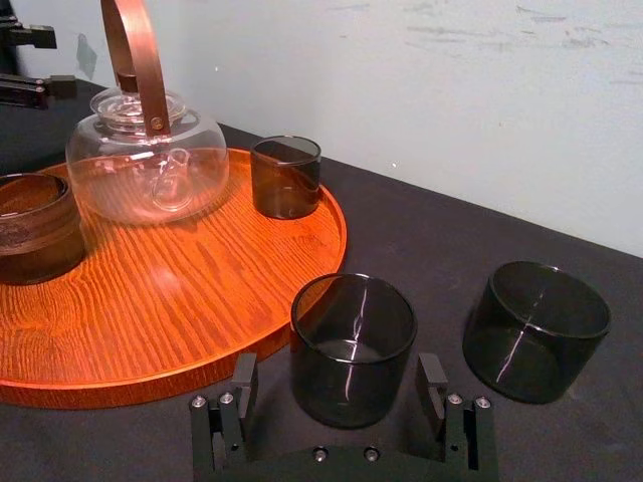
Q: Report the depth value at the curved brown handle at (151, 82). [millimetres] Roughly is fine. Reply in plain English.
A: I'd say 290 millimeters.
Q: What's the depth of the matte black table at (432, 242) in this frame? [millimetres] Roughly is fine. Reply in plain English.
A: 365 millimeters from the camera.
Q: Tell me how far into the scene the point at (40, 67) sits, measured from the camera. [millimetres] Roughly is fine. Reply in plain English.
A: I'd estimate 842 millimeters.
Q: Give the depth of the large round orange-brown wooden tray at (181, 292) relative to the camera. [millimetres] Roughly is fine. Reply in plain English.
A: Maybe 288 millimeters.
Q: Where along the depth axis is the point at (551, 52), counting from the camera? [millimetres] Roughly is fine. Reply in plain English.
A: Roughly 346 millimeters from the viewpoint.
Q: Where along the depth axis is the point at (591, 385), counting from the camera? [millimetres] Roughly is fine. Reply in plain English.
A: 244 millimeters from the camera.
